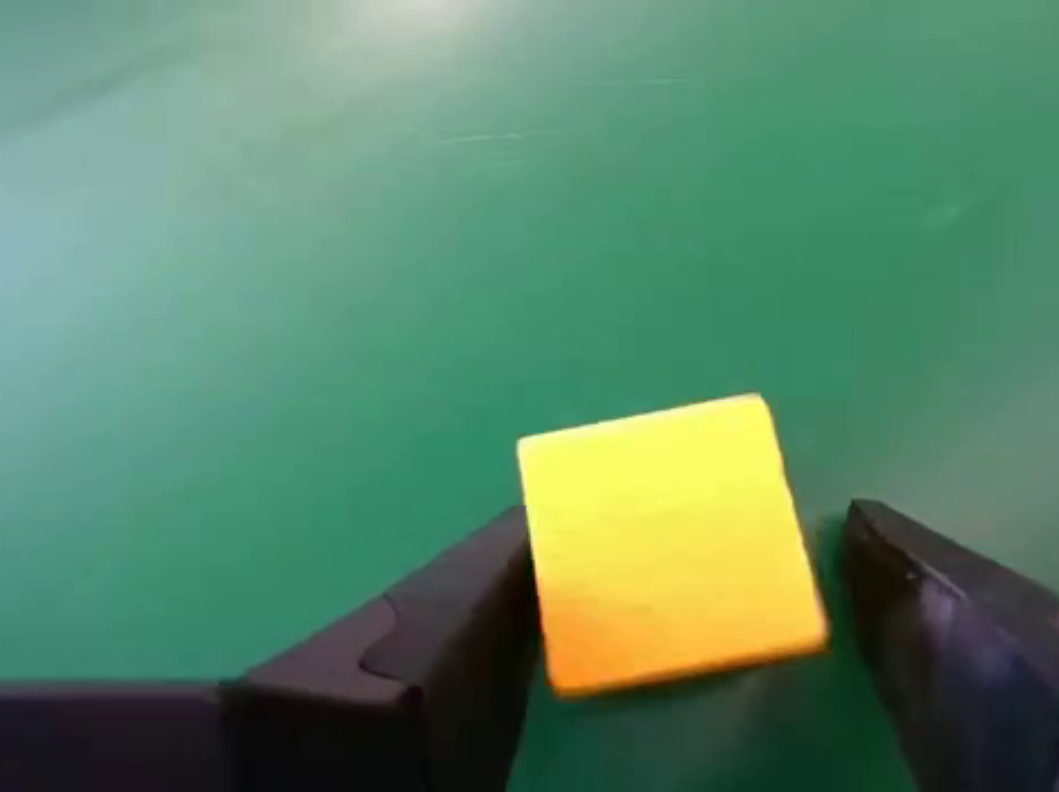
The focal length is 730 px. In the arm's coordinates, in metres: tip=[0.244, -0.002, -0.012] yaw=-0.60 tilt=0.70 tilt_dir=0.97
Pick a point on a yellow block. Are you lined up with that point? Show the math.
Yellow block: pixel (669, 542)
Where the gripper would land, going straight down: (707, 539)
Error right in the image ≈ -0.007 m
Error up in the image ≈ -0.006 m
Image right, in the arm's axes = (cos(yaw), sin(yaw)) = (cos(-0.60), sin(-0.60)) = (0.825, -0.565)
Image up, in the arm's axes = (-sin(yaw), cos(yaw)) = (0.565, 0.825)
Move = error right * image right + error up * image up = -0.007 * (0.825, -0.565) + (-0.006) * (0.565, 0.825) = (-0.009, -0.001) m
New position = tip + move = (0.244, -0.002) + (-0.009, -0.001) = (0.235, -0.003) m
Distance to move = sqrt((-0.009)^2 + (-0.001)^2) = 0.009 m
Lined up (within 0.02 m)? 0.009 < 0.02, so yes
